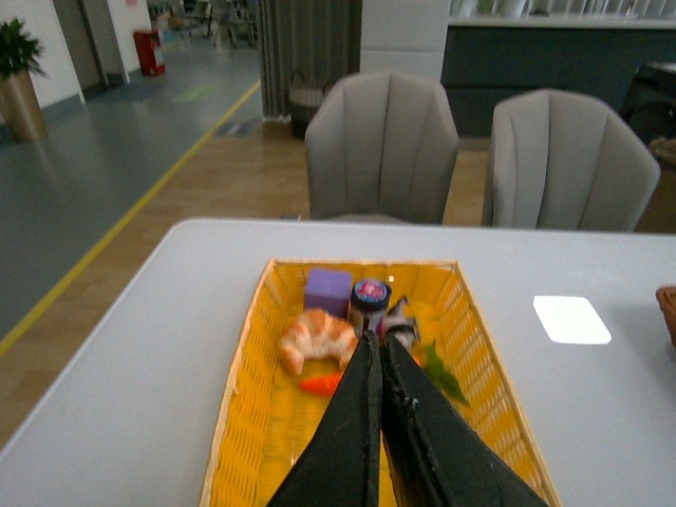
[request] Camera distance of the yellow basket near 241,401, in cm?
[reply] About 41.8 centimetres
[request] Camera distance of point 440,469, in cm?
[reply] About 6.1 centimetres
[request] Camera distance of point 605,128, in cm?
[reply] About 108.8 centimetres
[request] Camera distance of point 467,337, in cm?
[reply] About 52.4 centimetres
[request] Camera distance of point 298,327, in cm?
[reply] About 50.7 centimetres
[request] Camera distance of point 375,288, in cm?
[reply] About 52.3 centimetres
